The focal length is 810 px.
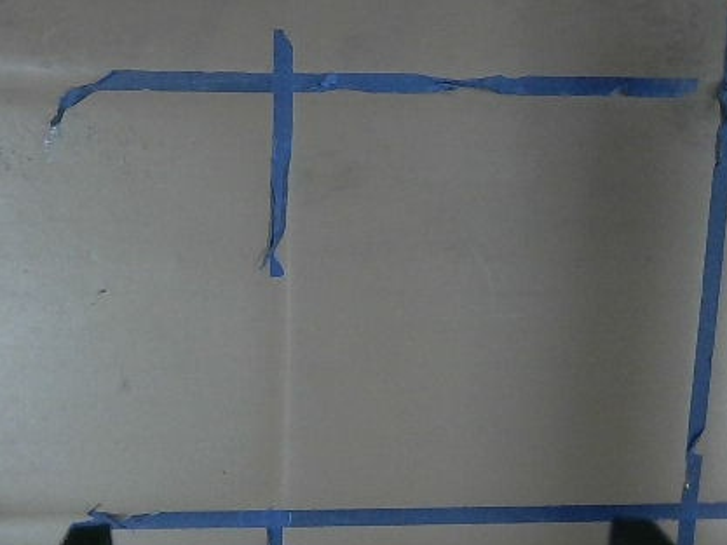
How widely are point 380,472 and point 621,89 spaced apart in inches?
9.67

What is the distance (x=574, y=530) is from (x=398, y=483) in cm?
10.8

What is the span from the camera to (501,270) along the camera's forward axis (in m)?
0.448

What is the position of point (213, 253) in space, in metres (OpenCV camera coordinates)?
(-0.079, -0.010, 0.424)

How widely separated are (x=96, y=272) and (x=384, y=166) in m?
0.162

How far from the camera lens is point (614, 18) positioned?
429 mm

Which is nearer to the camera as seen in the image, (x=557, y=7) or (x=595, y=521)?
(x=557, y=7)

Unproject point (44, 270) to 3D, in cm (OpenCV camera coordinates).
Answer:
(-16.7, -0.1, 41.4)

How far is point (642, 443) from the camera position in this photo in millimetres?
480

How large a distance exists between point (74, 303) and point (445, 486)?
0.230 meters

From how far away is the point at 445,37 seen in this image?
0.419m

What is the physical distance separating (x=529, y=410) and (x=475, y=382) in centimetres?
3.6

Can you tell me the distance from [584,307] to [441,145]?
0.121 meters

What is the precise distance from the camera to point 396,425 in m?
0.457

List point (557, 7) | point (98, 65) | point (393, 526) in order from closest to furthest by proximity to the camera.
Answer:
point (98, 65)
point (557, 7)
point (393, 526)

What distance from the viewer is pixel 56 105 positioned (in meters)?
0.398

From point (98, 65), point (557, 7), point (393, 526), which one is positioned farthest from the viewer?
point (393, 526)

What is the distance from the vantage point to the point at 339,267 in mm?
435

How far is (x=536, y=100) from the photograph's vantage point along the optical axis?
1.417 ft

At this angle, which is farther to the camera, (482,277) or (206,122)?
(482,277)

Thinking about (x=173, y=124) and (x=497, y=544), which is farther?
(x=497, y=544)

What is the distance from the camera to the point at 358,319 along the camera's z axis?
44.2cm

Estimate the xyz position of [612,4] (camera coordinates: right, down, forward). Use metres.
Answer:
(0.129, -0.139, 0.427)
